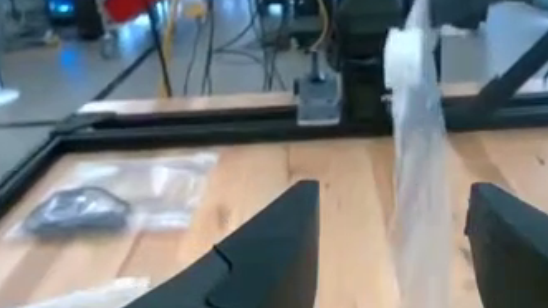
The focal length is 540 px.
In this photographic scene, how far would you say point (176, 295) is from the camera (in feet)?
0.210

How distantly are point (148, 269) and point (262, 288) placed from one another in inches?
16.26

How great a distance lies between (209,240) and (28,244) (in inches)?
6.36

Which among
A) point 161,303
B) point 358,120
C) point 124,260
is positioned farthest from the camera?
point 358,120

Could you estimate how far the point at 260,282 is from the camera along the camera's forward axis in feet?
0.219

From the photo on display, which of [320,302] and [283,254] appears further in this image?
[320,302]

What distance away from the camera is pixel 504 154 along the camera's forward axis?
1.886ft

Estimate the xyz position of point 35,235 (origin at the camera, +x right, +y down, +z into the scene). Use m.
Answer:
(-0.212, 0.073, 0.524)

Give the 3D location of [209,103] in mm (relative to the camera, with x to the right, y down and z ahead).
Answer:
(-89, -74, 791)

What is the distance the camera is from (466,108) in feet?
2.116

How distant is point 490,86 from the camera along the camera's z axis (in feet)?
2.101

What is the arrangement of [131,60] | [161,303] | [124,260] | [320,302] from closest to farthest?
[161,303] < [320,302] < [124,260] < [131,60]

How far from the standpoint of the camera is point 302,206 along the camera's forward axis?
0.091 m

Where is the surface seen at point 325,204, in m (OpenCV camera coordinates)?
(0.051, 0.048, 0.520)

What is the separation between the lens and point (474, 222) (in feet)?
0.319

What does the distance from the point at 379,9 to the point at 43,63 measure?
4197 mm

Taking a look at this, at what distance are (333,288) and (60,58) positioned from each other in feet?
14.643

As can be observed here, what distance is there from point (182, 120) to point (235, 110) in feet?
0.229

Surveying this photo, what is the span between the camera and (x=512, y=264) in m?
0.081

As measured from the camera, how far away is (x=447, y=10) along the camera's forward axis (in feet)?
0.652

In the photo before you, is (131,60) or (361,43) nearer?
(361,43)

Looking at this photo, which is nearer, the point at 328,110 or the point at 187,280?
the point at 187,280

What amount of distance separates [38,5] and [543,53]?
5047 mm
